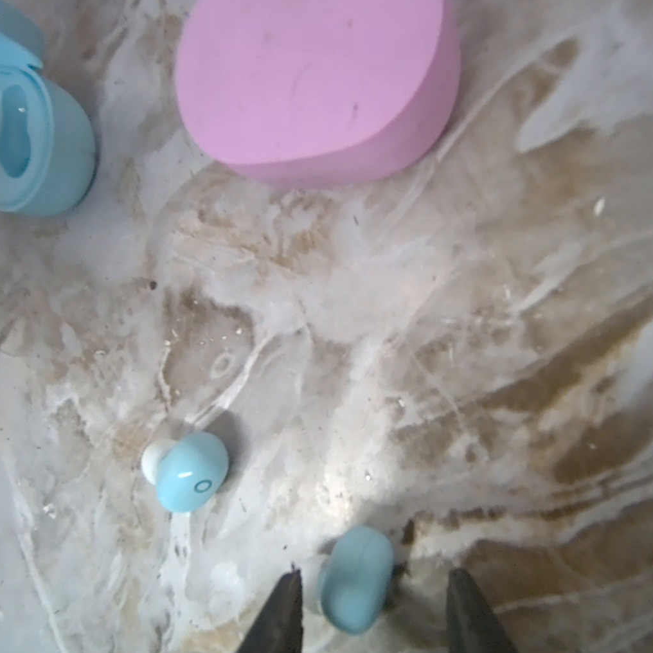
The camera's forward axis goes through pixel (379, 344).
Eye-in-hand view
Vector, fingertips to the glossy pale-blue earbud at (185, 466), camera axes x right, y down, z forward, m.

(-0.047, -0.022, 0.016)

